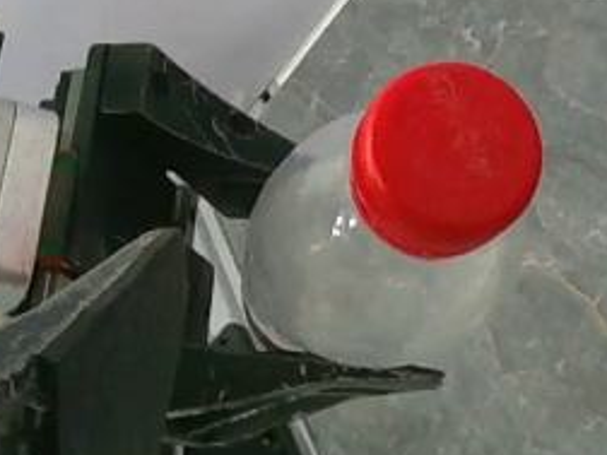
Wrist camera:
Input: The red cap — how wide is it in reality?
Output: 32 mm
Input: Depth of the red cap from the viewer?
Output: 158 mm
